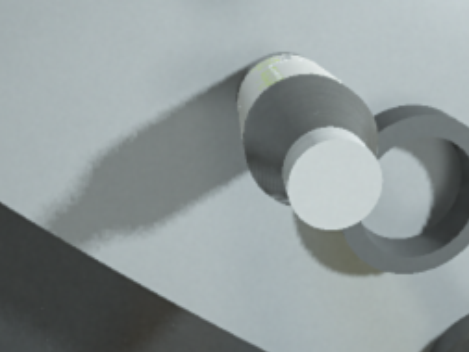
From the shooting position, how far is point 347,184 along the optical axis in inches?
5.71

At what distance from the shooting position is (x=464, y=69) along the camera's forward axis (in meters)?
0.260

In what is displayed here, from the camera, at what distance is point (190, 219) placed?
0.290 m

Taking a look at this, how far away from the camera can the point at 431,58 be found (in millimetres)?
258

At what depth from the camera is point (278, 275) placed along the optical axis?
30.6 cm
